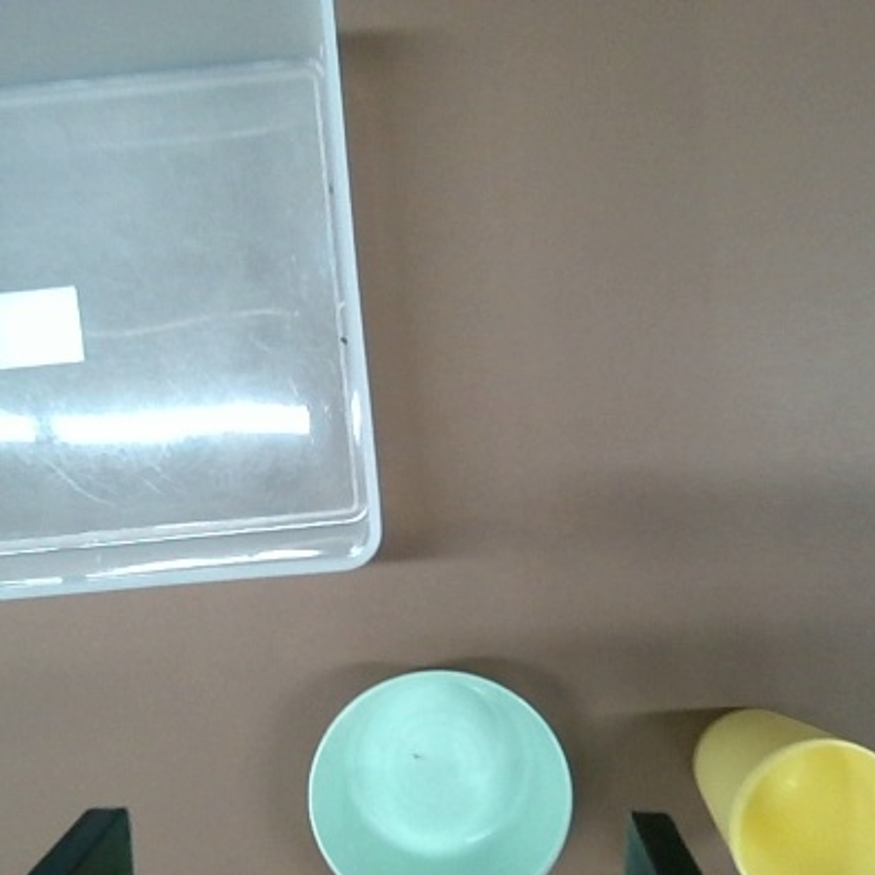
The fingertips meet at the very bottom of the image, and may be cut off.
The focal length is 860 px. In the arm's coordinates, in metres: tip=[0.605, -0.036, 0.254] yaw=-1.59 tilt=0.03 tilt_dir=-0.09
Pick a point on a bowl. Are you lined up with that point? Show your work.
Bowl: pixel (440, 792)
Spot straight below the gripper: (410, 635)
Error right in the image ≈ 0.014 m
Error up in the image ≈ -0.080 m
Image right, in the arm's axes = (cos(yaw), sin(yaw)) = (cos(-1.59), sin(-1.59)) = (-0.019, -1.000)
Image up, in the arm's axes = (-sin(yaw), cos(yaw)) = (1.000, -0.019)
Move = error right · image right + error up · image up = 0.014 · (-0.019, -1.000) + (-0.080) · (1.000, -0.019) = (-0.080, -0.012) m
Goal = tip + move = (0.605, -0.036) + (-0.080, -0.012) = (0.525, -0.048) m
Distance to move = √((-0.080)² + (-0.012)²) = 0.081 m
Lined up (within 0.02 m)? 0.081 ≥ 0.02, so no
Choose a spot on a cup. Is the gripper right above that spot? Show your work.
Cup: pixel (805, 825)
Spot straight below the gripper: (410, 635)
Error right in the image ≈ 0.186 m
Error up in the image ≈ -0.090 m
Image right, in the arm's axes = (cos(yaw), sin(yaw)) = (cos(-1.59), sin(-1.59)) = (-0.019, -1.000)
Image up, in the arm's axes = (-sin(yaw), cos(yaw)) = (1.000, -0.019)
Move = error right · image right + error up · image up = 0.186 · (-0.019, -1.000) + (-0.090) · (1.000, -0.019) = (-0.094, -0.184) m
Goal = tip + move = (0.605, -0.036) + (-0.094, -0.184) = (0.511, -0.220) m
Distance to move = √((-0.094)² + (-0.184)²) = 0.207 m
Lined up (within 0.02 m)? 0.207 ≥ 0.02, so no
